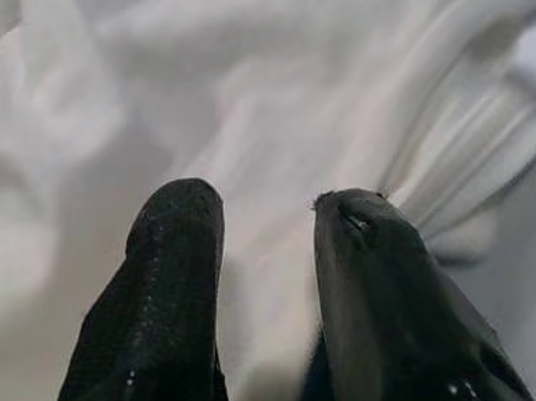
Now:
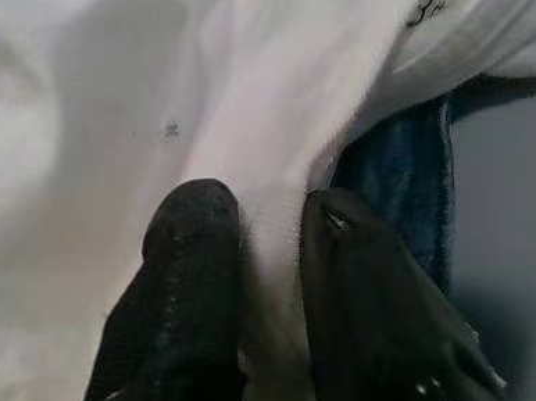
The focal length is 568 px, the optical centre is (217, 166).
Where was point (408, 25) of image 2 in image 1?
hidden
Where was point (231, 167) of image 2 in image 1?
hidden
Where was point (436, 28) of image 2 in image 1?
hidden
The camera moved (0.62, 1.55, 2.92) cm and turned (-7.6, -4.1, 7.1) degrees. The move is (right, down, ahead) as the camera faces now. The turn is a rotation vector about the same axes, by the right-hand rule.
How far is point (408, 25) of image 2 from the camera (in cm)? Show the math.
In image 1: hidden, so can't triangulate
Depth by eye ≈ 11.5 cm
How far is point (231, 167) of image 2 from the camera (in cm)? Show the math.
In image 1: hidden, so can't triangulate
Depth by eye ≈ 10.8 cm
